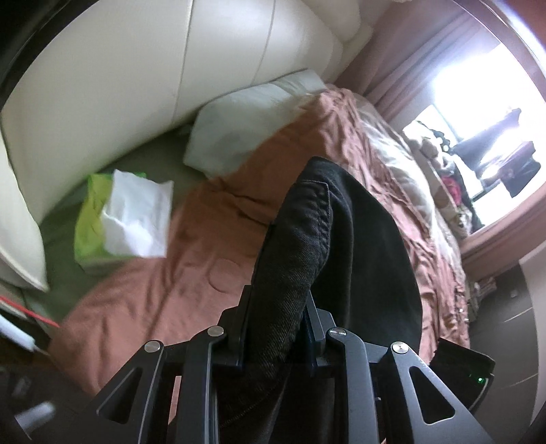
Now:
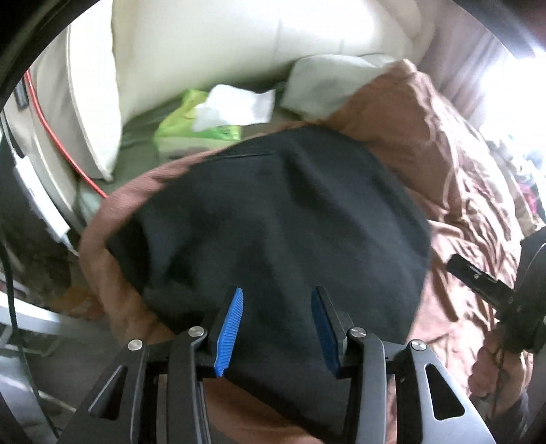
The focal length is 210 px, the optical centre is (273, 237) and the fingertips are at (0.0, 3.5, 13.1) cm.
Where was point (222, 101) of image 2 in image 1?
[124, 210]
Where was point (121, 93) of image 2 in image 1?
[28, 201]
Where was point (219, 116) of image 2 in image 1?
[124, 239]
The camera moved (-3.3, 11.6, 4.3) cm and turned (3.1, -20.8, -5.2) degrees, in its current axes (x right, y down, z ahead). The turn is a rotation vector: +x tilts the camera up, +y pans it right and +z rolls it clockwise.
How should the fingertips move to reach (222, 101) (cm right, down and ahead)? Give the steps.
Match in image 1: (124, 210)
Lens distortion: too large to triangulate
Depth ≈ 20.0 cm
Right of the camera ≈ -5.9 cm
Down from the camera ≈ -15.5 cm
Offset = (right, down, depth) - fingertips = (-5.9, -15.5, 20.0) - (0.0, 3.5, 13.1) = (-5.9, -19.0, 6.9) cm
If I closed now, would that point be between the fingertips? no
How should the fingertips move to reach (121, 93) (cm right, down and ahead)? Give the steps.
Match in image 1: (28, 201)
Lens distortion: too large to triangulate
Depth ≈ 15.2 cm
Right of the camera ≈ -17.7 cm
Down from the camera ≈ -16.8 cm
Offset = (right, down, depth) - fingertips = (-17.7, -16.8, 15.2) - (0.0, 3.5, 13.1) = (-17.7, -20.3, 2.1) cm
If I closed now, would that point be between the fingertips? no
